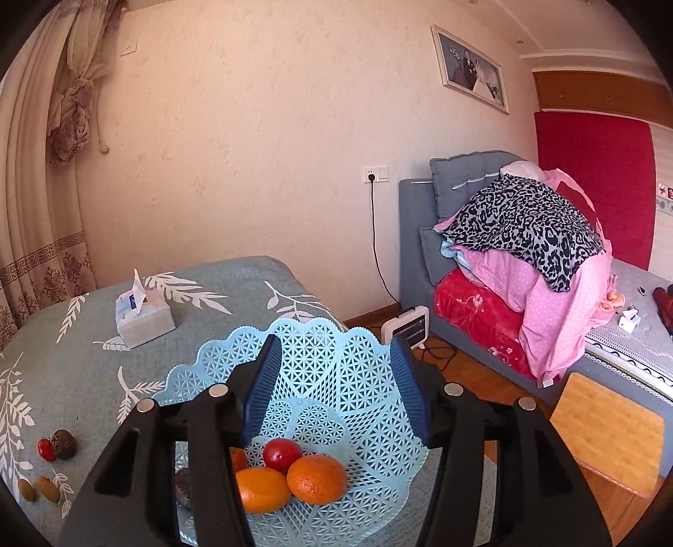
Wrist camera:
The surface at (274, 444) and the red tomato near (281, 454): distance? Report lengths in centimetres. ~1.0 cm.
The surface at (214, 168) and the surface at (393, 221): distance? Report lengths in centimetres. ~105.4 cm.
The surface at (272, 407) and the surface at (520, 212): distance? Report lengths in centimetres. ~132.5 cm.
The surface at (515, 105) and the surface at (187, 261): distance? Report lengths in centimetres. ~339.2 cm.
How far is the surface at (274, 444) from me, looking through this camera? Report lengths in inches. ~6.1 in.
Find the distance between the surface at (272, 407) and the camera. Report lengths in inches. ~8.6 in.
